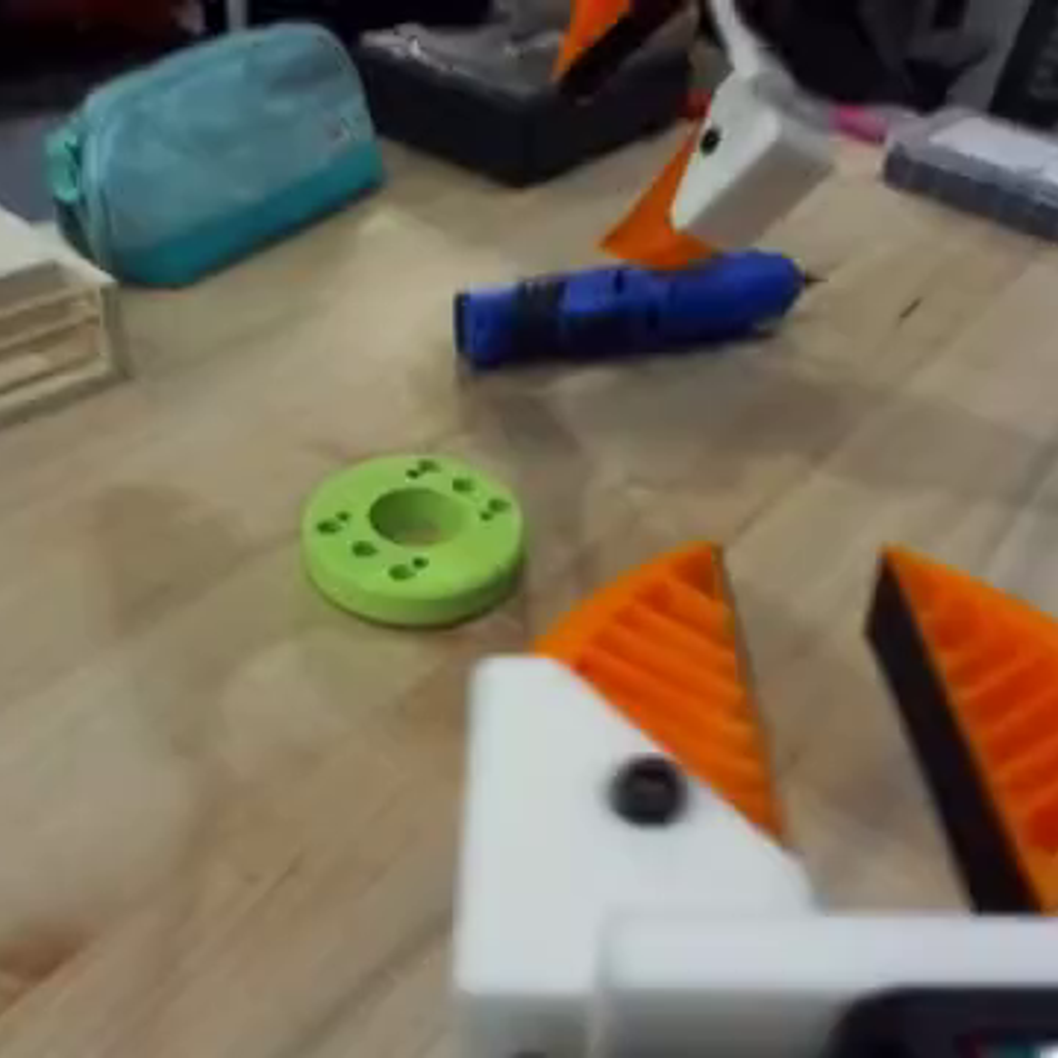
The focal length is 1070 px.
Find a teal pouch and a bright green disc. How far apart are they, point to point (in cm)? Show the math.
Teal pouch: at (216, 148), depth ≈ 59.2 cm
Bright green disc: at (412, 527), depth ≈ 44.2 cm
Difference in the image plane ≈ 24.6 cm
Depth difference = 59.2 - 44.2 = 15.0 cm
Straight-line distance = √(difference in the image plane² + depth difference²) = √(24.6² + 15.0²) = 28.8 cm
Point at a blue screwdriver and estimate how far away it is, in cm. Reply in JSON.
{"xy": [595, 312], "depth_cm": 55.6}
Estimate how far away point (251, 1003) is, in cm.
28.8
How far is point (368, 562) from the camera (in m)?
0.400
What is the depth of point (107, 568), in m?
0.412
